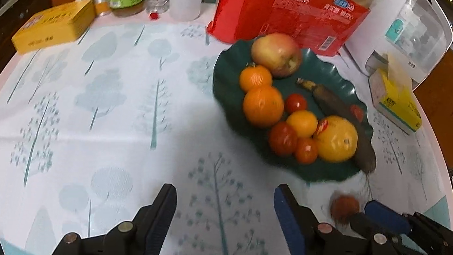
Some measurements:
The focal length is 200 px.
[request] Is the breadth of the dark red tomato located at (282, 135) smaller than 6.6 centimeters?
[reply] Yes
[request] At what distance from the camera does the green scalloped plate appear?
[reply] Approx. 26.1 centimeters
[request] Not the pixel distance, the real one: how far is the dark red tomato located at (282, 135) from the green scalloped plate located at (233, 60)?
[reply] Approx. 13.2 centimeters
[request] Tell me how far into the scene the dark red tomato located at (282, 135) sits, measured from the camera.
[reply] Approx. 19.2 centimeters
